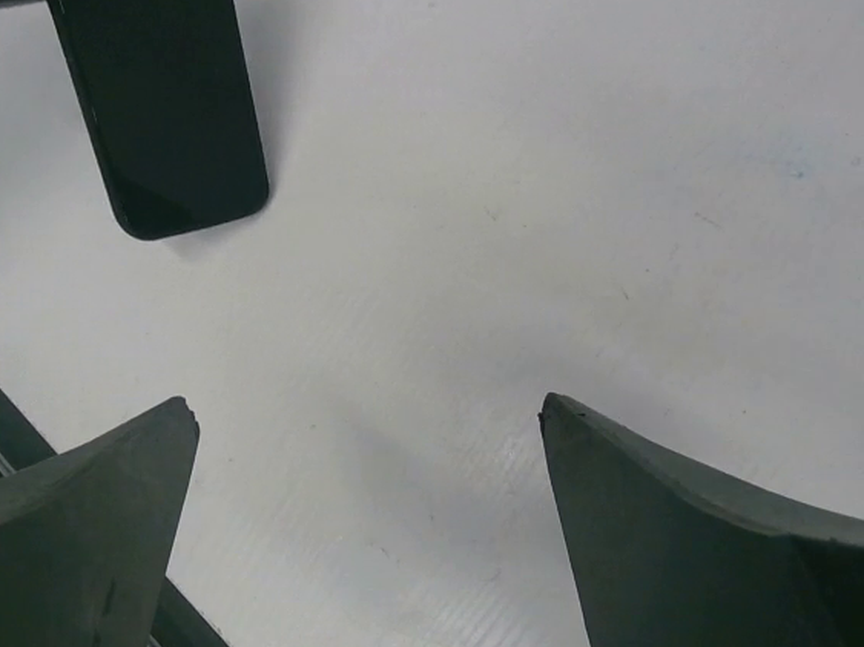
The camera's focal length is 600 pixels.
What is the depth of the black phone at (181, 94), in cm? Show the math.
Physical size: about 7.3 cm
Opposite edges: (85, 119), (248, 78)
Size in the image = sqrt((248 - 85)^2 + (119 - 78)^2) = 168 px
Distance = focal length * physical size / size in the image = 600 * 7.3 / 168 = 26.1 cm
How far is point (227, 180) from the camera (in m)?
0.29
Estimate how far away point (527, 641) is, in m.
0.23
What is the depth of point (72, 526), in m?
0.09
